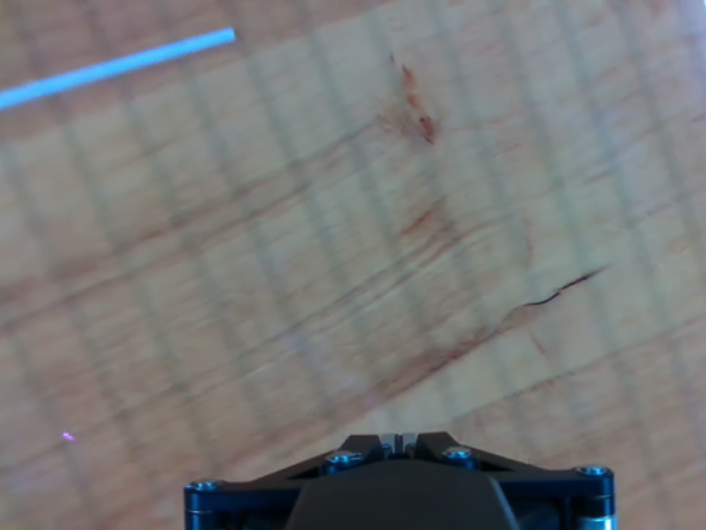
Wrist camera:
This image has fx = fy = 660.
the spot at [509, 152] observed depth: 43.6 centimeters.
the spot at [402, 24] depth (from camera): 42.7 centimeters.
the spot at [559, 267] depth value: 44.4 centimeters.
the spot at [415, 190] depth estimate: 43.5 centimeters.
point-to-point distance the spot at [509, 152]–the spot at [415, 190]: 6.8 centimeters.
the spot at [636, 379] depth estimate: 45.5 centimeters.
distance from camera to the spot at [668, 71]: 43.7 centimeters.
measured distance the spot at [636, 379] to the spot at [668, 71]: 21.2 centimeters.
